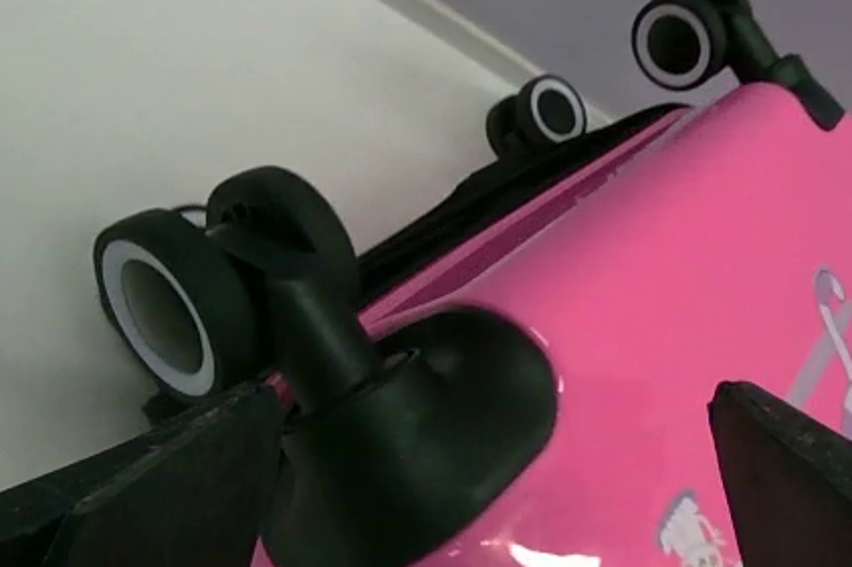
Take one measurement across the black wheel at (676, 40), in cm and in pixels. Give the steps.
Physical span ~ 5.6 cm
Endpoints: (632, 40), (727, 40)
Span in the image = 727 - 632 = 95 px
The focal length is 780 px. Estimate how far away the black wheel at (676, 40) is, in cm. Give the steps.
Depth = focal length * physical span / span in the image = 780 * 5.6 / 95 = 46.0 cm
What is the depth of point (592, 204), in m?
0.28
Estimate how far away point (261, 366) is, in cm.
21.4
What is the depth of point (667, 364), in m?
0.25
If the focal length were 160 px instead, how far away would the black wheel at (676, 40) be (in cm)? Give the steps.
Depth = focal length * physical span / span in the image = 160 * 5.6 / 95 = 9.4 cm
